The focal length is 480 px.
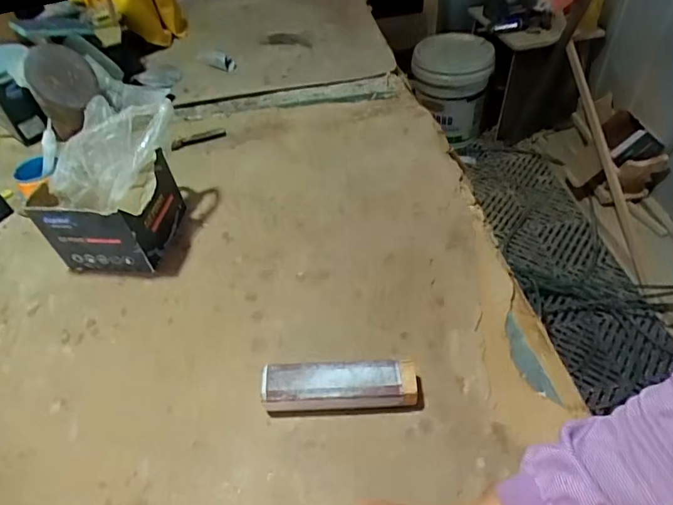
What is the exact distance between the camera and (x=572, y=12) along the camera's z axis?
5.989ft

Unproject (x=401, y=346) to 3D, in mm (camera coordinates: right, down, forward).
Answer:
(74, 107, 541)

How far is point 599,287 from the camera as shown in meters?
1.477

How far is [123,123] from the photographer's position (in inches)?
24.01

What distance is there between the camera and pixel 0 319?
1.996 ft

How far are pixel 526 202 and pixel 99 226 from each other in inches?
61.53

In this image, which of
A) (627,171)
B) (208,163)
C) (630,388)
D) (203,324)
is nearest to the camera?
(203,324)

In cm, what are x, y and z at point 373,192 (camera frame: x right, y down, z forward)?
(5.7, -9.1, 72.6)

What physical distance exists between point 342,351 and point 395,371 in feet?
0.249

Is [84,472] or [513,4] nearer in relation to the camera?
[84,472]

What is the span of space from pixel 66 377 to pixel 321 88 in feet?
2.062

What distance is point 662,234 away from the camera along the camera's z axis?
169.1 cm

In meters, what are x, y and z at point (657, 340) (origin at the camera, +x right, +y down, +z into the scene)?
(0.904, 0.248, 1.345)

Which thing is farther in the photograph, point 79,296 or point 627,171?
point 627,171

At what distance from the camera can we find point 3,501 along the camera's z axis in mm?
462

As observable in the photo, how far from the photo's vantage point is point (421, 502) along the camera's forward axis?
435 millimetres

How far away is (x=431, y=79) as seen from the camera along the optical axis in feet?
5.791

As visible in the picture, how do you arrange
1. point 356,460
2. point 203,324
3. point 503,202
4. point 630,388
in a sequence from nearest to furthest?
point 356,460 < point 203,324 < point 630,388 < point 503,202

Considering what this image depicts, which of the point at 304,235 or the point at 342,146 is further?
the point at 342,146

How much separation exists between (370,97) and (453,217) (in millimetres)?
359

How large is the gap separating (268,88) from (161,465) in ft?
2.342

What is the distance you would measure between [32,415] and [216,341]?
8.07 inches

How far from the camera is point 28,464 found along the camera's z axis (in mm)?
480
